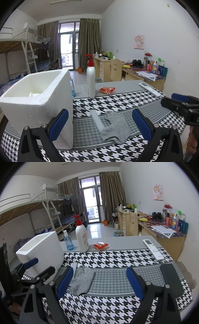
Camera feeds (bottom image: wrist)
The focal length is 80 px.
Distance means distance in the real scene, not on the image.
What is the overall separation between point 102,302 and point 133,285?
5.98 inches

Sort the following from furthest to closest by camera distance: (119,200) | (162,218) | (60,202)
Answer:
1. (119,200)
2. (60,202)
3. (162,218)

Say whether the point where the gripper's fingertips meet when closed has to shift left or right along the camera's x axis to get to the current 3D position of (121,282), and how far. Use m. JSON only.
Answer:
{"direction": "right", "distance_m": 0.073}

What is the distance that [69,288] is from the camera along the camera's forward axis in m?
0.223

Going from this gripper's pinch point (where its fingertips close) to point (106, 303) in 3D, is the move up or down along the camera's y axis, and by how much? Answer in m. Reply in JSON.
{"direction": "down", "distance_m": 0.127}

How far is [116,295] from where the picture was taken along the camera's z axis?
0.638 feet

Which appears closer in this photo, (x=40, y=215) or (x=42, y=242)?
(x=42, y=242)

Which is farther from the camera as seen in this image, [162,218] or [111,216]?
[111,216]

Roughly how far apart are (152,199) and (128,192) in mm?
1811

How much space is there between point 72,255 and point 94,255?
132mm

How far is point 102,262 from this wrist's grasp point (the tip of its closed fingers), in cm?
20.3

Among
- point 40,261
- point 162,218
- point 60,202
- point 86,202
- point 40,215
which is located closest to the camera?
point 40,261

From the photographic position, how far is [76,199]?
3105 mm

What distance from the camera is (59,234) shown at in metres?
2.453

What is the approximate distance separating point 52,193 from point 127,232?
391.5 cm

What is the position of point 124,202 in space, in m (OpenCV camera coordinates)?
(1.198, -2.121, 3.074)

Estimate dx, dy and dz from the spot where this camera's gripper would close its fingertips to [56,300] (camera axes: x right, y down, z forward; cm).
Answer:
(-4.0, 1.1, -8.2)

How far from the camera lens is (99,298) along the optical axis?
19.4 cm

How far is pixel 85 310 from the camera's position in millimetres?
159

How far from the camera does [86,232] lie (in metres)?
2.884

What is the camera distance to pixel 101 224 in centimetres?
360.4

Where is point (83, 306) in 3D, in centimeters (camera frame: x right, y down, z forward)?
(-4.7, 17.6, 17.1)

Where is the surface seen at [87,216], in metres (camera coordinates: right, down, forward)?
(-0.632, -1.585, 3.794)

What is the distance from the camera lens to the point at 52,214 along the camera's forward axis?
5.742 ft

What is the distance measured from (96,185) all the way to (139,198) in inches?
98.86

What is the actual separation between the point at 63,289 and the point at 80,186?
4.327 metres

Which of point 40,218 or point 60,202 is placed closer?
point 40,218
